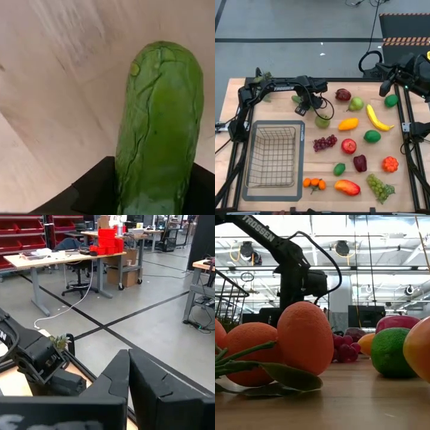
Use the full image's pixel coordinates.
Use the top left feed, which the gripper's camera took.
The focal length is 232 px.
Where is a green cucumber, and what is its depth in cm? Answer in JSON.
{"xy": [160, 127], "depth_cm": 8.0}
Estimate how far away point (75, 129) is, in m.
0.127
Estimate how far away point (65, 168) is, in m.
0.138
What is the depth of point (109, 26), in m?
0.105
